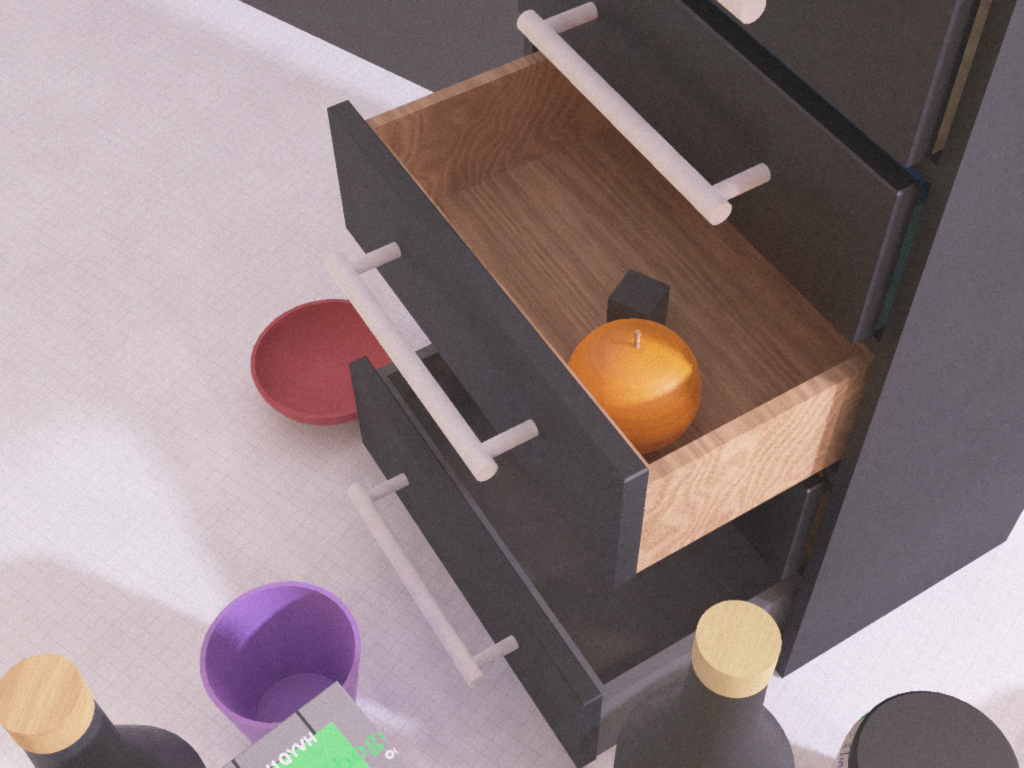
Distance of the block at (x=639, y=299) from the lens? Report lengths in centimetres. Digits only.
Answer: 64.7
Depth estimate for the spot at pixel (x=586, y=118), please. Report lengths in centimetres. Digits only.
Answer: 75.1
Depth estimate for the bowl at (x=314, y=361), please. Report lengths in centimetres. Digits only.
Answer: 92.4
Which one is closer to the lens, the spot at pixel (x=651, y=35) or the cup at (x=278, y=653), in this image?
Answer: spot at pixel (x=651, y=35)
Can you tell me which is farther away, the spot at pixel (x=290, y=365) or the spot at pixel (x=415, y=90)?
Answer: spot at pixel (x=415, y=90)
Is the distance from the camera to the spot at pixel (x=928, y=192) smaller than the distance from the camera to the spot at pixel (x=982, y=718)? (yes/no)
Answer: Yes.
